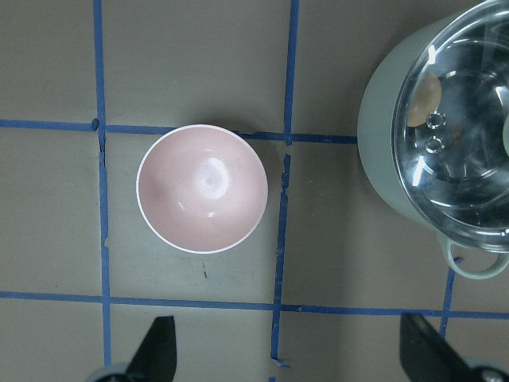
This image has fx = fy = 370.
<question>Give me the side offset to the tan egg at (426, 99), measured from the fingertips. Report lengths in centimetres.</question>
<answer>Right by 17.1 centimetres</answer>
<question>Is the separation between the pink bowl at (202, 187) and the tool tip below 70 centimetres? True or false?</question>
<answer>True</answer>
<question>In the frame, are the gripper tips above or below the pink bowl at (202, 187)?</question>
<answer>Below</answer>
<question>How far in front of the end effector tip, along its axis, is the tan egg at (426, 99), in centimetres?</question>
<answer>25.0 centimetres</answer>
